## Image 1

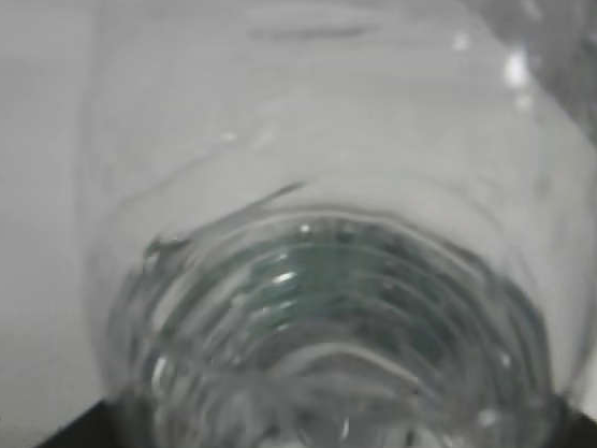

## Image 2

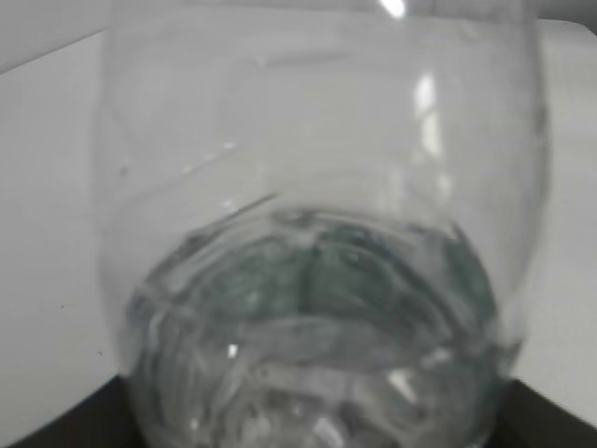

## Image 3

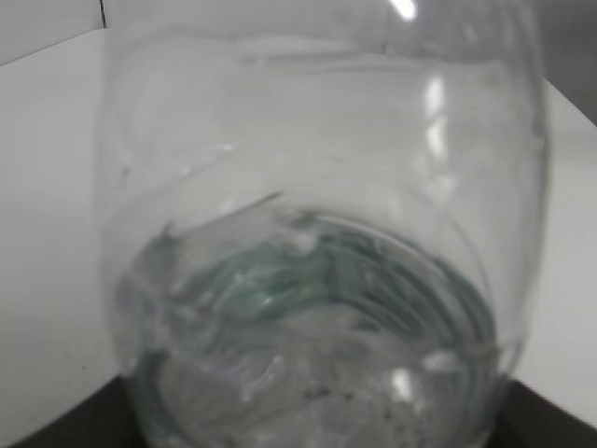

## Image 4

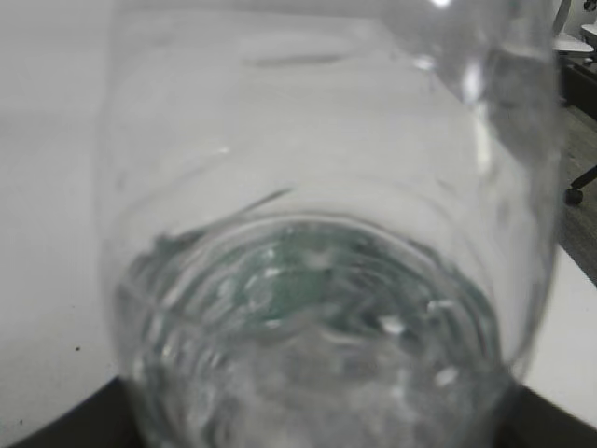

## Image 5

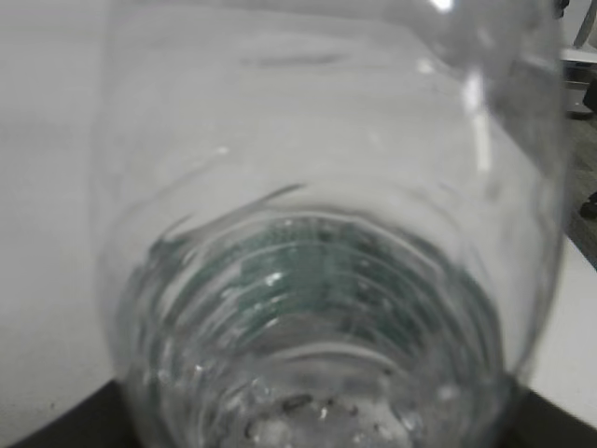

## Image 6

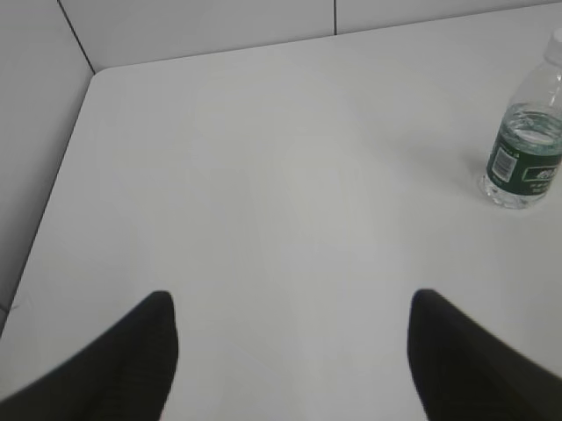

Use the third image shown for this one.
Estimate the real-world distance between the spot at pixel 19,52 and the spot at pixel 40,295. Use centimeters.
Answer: ~44.7cm
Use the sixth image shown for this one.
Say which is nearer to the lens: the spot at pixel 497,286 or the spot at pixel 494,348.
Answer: the spot at pixel 494,348
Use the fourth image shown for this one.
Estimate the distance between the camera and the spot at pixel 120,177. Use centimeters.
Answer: ~26.4cm
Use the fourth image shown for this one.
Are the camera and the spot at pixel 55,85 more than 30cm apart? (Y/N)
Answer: Y
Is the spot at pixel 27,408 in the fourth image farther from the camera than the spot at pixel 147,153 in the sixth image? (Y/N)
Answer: N
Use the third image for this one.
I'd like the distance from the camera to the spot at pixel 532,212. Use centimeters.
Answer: ~30.0cm
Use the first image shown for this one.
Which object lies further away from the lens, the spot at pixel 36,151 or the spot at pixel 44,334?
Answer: the spot at pixel 36,151
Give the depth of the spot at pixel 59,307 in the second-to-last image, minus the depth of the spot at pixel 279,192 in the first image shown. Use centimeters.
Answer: -8.6cm
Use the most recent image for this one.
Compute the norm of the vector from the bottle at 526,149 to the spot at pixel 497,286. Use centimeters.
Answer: ~12.3cm
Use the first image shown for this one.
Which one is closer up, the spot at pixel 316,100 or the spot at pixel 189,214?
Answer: the spot at pixel 189,214
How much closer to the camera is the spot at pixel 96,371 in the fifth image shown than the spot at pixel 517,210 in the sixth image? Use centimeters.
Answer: 27.4cm
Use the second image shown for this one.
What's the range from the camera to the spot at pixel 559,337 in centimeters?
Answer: ~18.4cm
